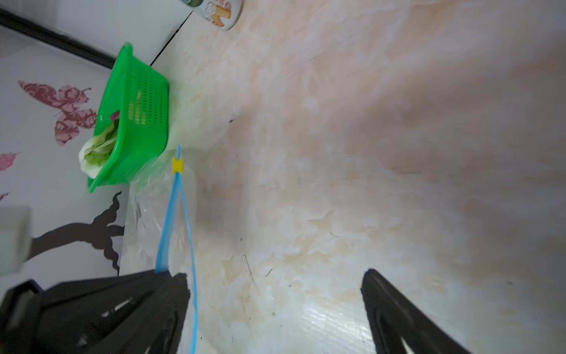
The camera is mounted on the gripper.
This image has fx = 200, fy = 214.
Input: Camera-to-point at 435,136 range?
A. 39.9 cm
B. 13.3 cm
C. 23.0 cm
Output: B
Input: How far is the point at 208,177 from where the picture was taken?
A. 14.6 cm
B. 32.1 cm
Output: B
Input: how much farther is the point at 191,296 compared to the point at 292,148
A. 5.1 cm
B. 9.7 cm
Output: B
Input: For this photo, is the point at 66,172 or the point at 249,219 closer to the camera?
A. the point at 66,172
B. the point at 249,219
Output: B
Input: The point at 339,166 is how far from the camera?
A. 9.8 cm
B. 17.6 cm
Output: B
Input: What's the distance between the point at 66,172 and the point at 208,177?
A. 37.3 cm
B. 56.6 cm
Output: B
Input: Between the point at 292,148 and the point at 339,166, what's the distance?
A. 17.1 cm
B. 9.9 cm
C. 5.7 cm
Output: C
